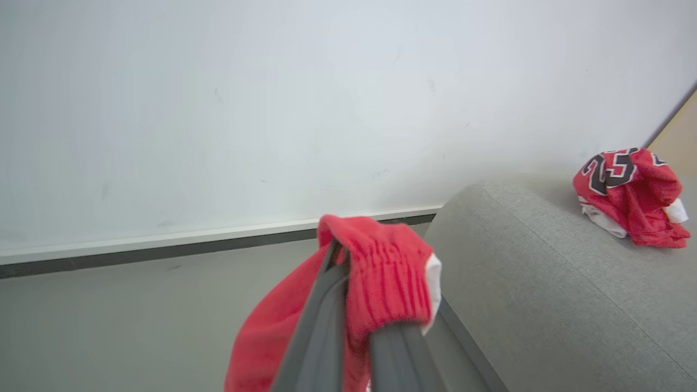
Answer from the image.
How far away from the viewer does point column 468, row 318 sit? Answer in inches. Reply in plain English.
Looking through the camera, point column 468, row 318 is about 19.5 inches away.
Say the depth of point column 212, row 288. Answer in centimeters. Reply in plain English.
The z-distance from the camera to point column 212, row 288 is 57.3 centimeters.
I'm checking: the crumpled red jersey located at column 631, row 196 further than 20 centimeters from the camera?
yes
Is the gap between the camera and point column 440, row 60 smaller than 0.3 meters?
no
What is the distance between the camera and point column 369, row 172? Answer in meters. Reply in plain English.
Point column 369, row 172 has a depth from the camera of 0.677 meters.
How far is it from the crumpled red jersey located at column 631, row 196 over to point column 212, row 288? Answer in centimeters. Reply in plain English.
Point column 212, row 288 lies at a distance from the crumpled red jersey located at column 631, row 196 of about 76.5 centimeters.
